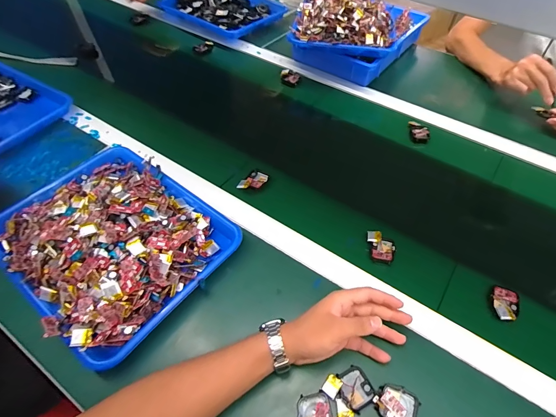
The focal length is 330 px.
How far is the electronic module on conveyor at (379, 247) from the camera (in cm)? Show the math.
Opposite edges: (379, 231), (379, 262)
Real size ≈ 4.9 cm
Size in pixels = 262 - 231 = 31 px
Depth = focal length · real size / size in pixels = 330 · 4.9 / 31 = 52.2 cm
